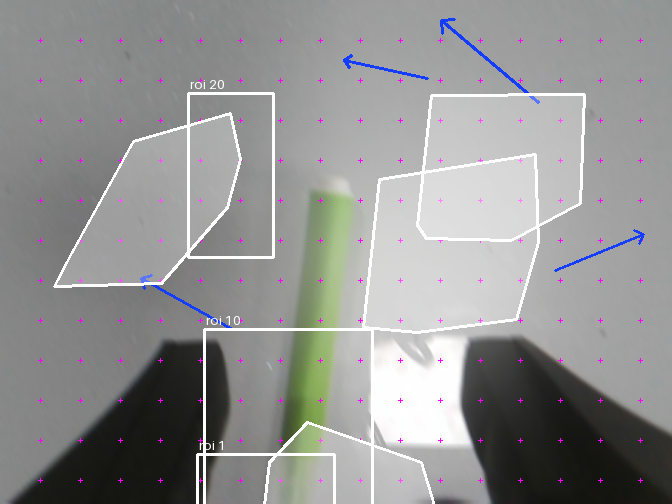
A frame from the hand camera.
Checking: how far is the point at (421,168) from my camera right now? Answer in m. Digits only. 0.198
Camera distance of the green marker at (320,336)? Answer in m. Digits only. 0.186
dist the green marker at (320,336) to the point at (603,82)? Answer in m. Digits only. 0.144
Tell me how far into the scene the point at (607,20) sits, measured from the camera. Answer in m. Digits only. 0.198
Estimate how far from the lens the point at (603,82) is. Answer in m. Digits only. 0.199
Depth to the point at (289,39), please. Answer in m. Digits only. 0.195
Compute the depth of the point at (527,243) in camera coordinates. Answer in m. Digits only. 0.201
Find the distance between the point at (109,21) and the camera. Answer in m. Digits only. 0.193
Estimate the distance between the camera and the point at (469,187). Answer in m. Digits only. 0.199
